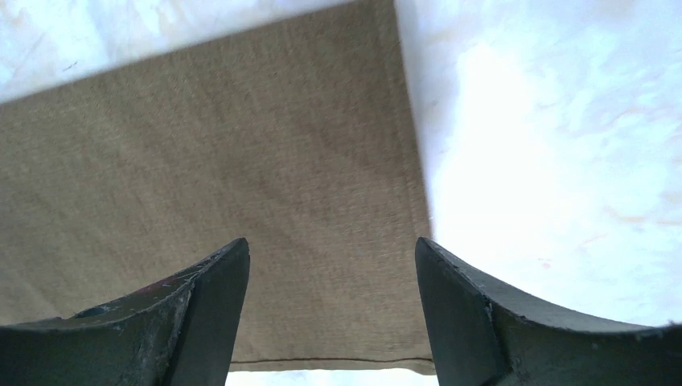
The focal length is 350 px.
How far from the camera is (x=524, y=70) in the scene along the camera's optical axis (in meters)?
0.164

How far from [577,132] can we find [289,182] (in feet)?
0.510

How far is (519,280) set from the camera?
0.686 feet

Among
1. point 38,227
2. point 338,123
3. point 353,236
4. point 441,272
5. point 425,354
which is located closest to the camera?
point 441,272

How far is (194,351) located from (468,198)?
0.156 metres

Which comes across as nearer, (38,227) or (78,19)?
(78,19)

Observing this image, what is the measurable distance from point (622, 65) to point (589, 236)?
0.090 meters

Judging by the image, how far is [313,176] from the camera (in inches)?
8.13

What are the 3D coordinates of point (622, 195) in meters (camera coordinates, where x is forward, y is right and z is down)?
(0.179, 0.146, 0.000)

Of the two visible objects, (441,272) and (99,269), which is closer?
(441,272)

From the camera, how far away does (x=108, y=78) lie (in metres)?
0.205

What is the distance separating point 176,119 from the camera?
208 mm

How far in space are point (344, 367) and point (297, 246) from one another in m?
0.110

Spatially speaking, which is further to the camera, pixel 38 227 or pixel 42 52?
pixel 38 227

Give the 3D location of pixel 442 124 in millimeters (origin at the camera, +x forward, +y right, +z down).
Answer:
(181, 53, -37)

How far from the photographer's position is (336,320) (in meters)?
0.248

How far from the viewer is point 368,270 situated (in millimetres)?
226

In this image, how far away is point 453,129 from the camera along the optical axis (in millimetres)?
181

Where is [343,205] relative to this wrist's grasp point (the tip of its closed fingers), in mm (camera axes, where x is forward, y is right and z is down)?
(62, 5, -14)

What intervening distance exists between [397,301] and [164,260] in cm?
17.1

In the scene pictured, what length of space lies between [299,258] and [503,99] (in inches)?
6.04

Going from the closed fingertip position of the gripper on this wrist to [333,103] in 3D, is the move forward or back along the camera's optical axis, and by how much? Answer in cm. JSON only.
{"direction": "forward", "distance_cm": 3.8}

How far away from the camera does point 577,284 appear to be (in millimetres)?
203

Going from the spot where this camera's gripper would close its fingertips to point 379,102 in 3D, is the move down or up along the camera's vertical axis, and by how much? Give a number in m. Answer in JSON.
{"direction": "up", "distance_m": 0.069}

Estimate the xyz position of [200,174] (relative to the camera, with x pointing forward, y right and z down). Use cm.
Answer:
(22.0, -8.9, -1.3)

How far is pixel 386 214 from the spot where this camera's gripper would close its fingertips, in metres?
0.067

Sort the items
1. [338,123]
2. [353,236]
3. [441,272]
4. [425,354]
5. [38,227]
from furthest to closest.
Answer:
[38,227], [425,354], [353,236], [338,123], [441,272]
